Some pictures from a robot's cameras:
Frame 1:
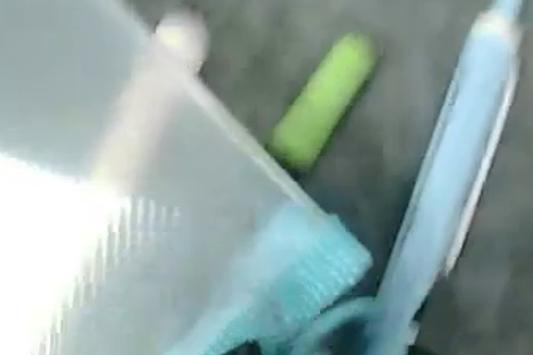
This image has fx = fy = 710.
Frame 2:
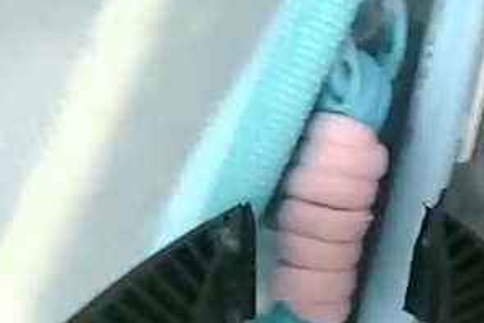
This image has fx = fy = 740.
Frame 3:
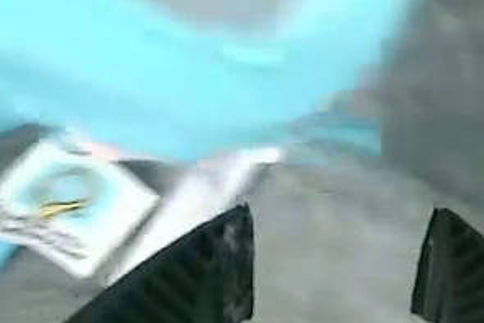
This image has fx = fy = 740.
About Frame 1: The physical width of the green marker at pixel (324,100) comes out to 10 mm.
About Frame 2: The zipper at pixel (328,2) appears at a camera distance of 130 mm.
